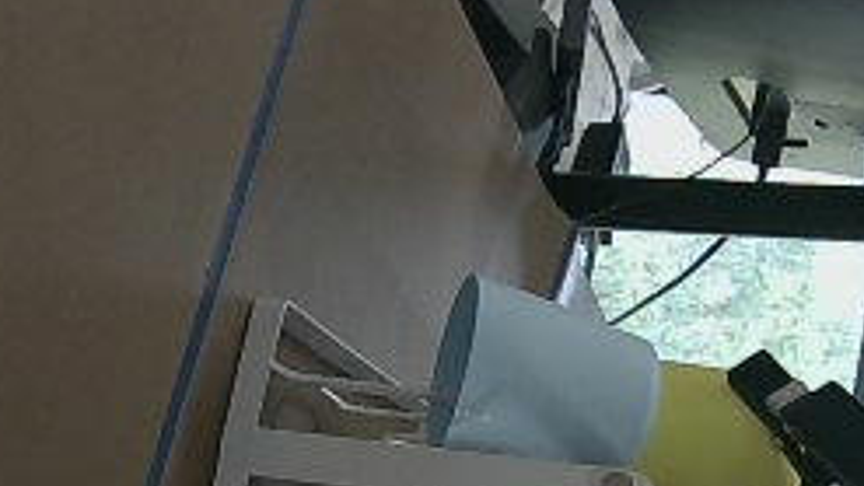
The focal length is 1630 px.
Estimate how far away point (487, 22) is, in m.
1.03
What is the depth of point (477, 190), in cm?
91.6
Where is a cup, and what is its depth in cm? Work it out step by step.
Pixel: (533, 379)
Edge pixels: (437, 356), (656, 415)
Apparent span = sqrt((656 - 437)**2 + (415 - 356)**2) = 227 px
Real span ~ 9.4 cm
Distance = focal length * real span / apparent span = 1630 * 9.4 / 227 = 67.5 cm
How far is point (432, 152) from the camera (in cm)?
84.1
